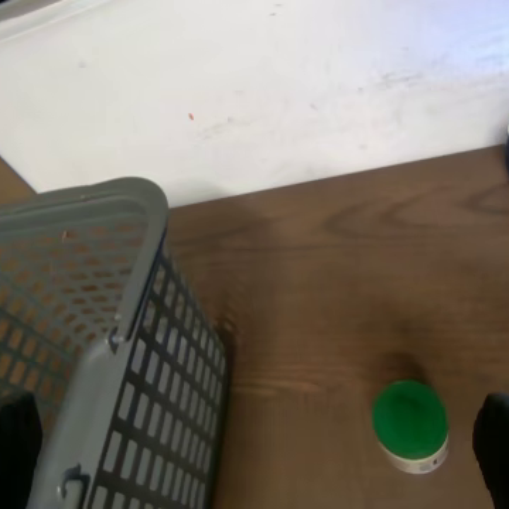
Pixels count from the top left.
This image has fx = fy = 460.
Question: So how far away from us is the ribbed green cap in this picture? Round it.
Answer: about 41 centimetres

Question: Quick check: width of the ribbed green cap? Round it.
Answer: about 6 centimetres

